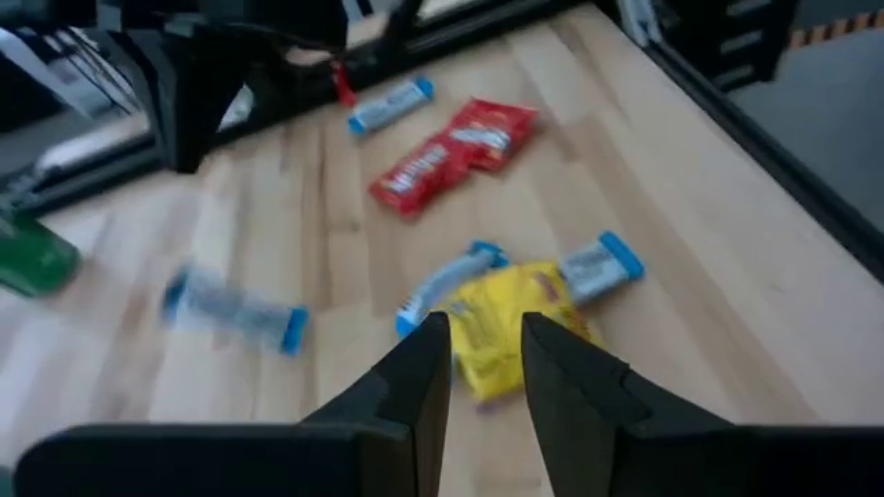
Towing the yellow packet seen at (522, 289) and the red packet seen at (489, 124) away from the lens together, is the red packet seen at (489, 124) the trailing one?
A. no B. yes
A.

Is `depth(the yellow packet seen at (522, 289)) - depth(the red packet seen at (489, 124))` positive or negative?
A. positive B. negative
B.

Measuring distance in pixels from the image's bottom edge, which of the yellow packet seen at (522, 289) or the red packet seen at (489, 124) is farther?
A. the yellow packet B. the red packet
B.

